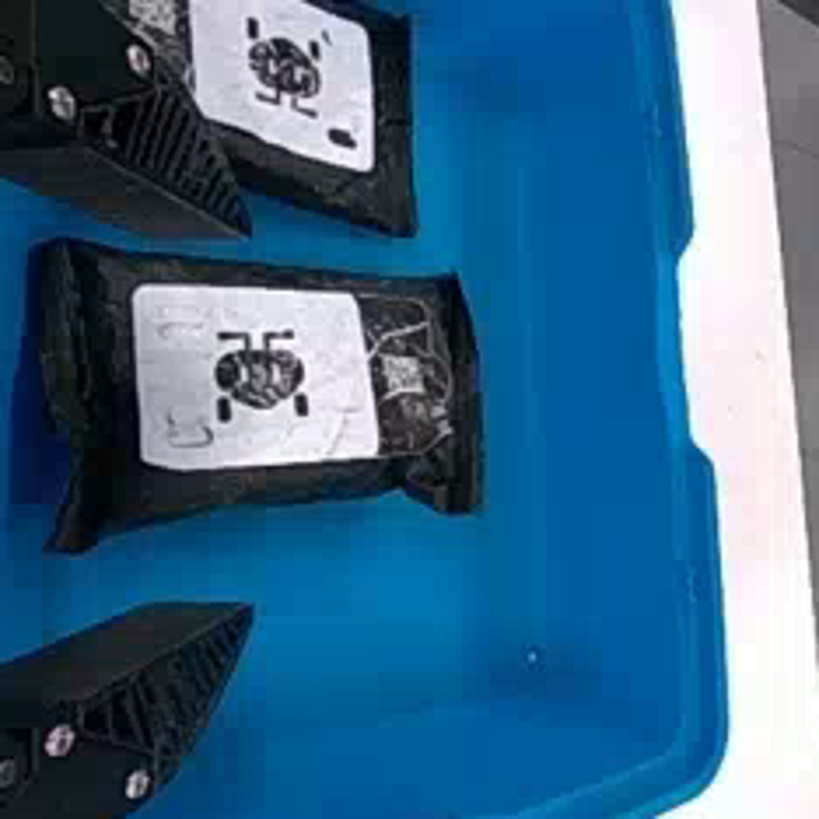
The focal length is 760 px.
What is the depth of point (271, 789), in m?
0.22
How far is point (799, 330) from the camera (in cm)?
183.1
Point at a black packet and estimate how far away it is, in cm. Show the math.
Pixel: (260, 383)
Edges: (50, 398), (476, 377)
Apparent span = sqrt((476 - 50)**2 + (398 - 377)**2) = 427 px
Physical span ~ 12.6 cm
Distance from the camera = focal length * physical span / apparent span = 760 * 12.6 / 427 = 22.4 cm
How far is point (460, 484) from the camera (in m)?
0.26
